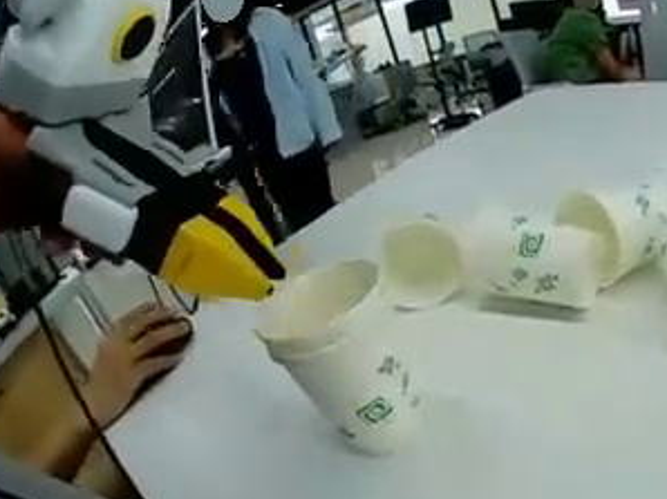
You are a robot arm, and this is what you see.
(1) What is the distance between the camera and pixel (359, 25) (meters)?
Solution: 5.479m or so.
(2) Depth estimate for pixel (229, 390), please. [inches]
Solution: Close to 15.6in.
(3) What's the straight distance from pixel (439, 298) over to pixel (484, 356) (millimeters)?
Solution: Around 87mm, point to point.
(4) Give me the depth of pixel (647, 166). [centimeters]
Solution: Approximately 46.2cm.
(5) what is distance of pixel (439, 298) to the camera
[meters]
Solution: It's 0.373m away.
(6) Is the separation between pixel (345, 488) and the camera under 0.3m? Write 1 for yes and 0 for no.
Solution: 1
